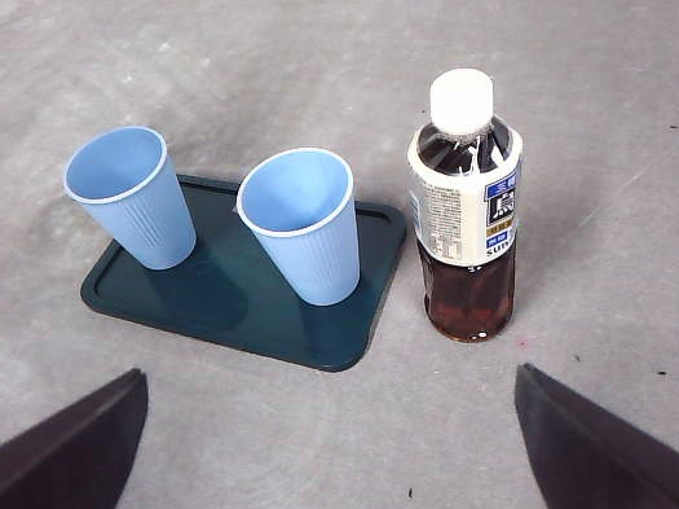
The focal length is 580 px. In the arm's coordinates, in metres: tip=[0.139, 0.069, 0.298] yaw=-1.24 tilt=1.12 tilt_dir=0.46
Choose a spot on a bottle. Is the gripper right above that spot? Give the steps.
Bottle: pixel (463, 156)
Spot straight below the gripper: below the picture
Gap right in the picture ≈ 0.045 m
Gap up in the picture ≈ 0.173 m
Picture right, in the arm's axes = (cos(yaw), sin(yaw)) = (cos(-1.24), sin(-1.24)) = (0.325, -0.946)
Picture up, in the arm's axes = (-sin(yaw), cos(yaw)) = (0.946, 0.325)
Move = gap right · picture right + gap up · picture up = 0.045 · (0.325, -0.946) + 0.173 · (0.946, 0.325) = (0.178, 0.014) m
Target = tip + move = (0.139, 0.069) + (0.178, 0.014) = (0.317, 0.083) m
Distance to move = √(0.178² + 0.014²) = 0.179 m
Lined up (within 0.02 m)? 0.179 ≥ 0.02, so no
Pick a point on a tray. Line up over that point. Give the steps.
Tray: pixel (224, 295)
Spot straight below the gripper: below the picture
Gap right in the picture ≈ -0.157 m
Gap up in the picture ≈ 0.236 m
Picture right, in the arm's axes = (cos(yaw), sin(yaw)) = (cos(-1.24), sin(-1.24)) = (0.325, -0.946)
Picture up, in the arm's axes = (-sin(yaw), cos(yaw)) = (0.946, 0.325)
Move = gap right · picture right + gap up · picture up = -0.157 · (0.325, -0.946) + 0.236 · (0.946, 0.325) = (0.172, 0.225) m
Target = tip + move = (0.139, 0.069) + (0.172, 0.225) = (0.311, 0.294) m
Distance to move = √(0.172² + 0.225²) = 0.283 m
Already lined up (within 0.02 m)? 0.283 ≥ 0.02, so no
